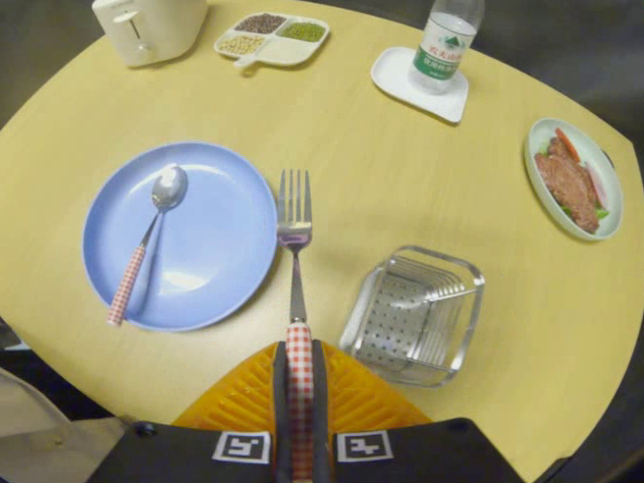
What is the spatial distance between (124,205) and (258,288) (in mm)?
182

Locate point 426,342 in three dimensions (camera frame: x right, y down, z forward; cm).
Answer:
(9.8, 10.9, 27.8)

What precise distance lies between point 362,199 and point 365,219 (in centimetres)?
2.5

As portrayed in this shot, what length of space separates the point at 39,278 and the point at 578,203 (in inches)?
26.55

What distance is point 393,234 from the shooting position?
316 millimetres

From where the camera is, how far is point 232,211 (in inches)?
12.10

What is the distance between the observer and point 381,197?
0.328 metres

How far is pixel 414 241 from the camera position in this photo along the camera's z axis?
1.033 feet

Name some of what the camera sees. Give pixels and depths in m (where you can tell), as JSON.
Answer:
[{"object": "white toaster", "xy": [149, 11], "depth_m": 0.271}, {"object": "wire cutlery holder", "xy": [416, 313]}, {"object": "blue plate", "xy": [218, 246], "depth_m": 0.298}, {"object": "water bottle", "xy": [448, 35]}, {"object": "spoon", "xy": [169, 187], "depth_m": 0.307}, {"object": "fork", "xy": [295, 227]}]

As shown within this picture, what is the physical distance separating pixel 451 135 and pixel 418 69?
0.366 feet

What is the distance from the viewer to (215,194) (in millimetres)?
312

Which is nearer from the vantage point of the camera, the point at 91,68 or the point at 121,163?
the point at 121,163

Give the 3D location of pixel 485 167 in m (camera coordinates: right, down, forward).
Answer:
(0.201, -0.100, 0.348)

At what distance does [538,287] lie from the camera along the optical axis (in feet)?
0.993

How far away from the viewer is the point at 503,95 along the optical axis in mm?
391

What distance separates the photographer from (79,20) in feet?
1.451

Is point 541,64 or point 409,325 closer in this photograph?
point 409,325

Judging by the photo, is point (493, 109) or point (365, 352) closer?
point (365, 352)
